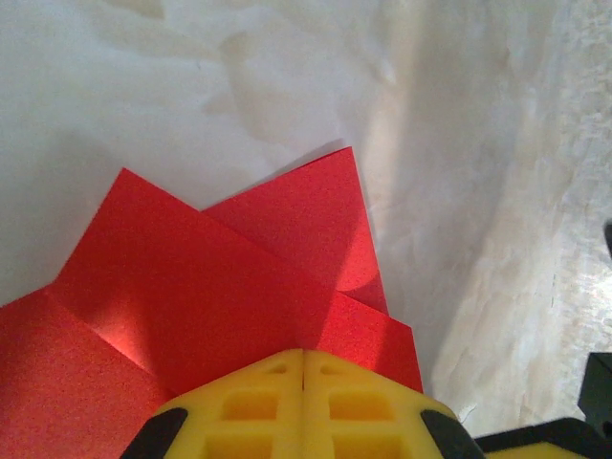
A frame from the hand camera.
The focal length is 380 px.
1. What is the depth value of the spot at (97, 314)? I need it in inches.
Around 2.5 inches.
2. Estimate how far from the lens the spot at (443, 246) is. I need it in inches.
5.5 inches or so.
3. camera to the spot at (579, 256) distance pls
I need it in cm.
Roughly 26.5 centimeters.
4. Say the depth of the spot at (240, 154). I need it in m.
Roughly 0.081 meters from the viewpoint.
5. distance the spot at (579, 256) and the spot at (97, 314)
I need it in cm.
They're about 30.9 centimeters apart.
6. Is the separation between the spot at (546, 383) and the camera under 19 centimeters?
no
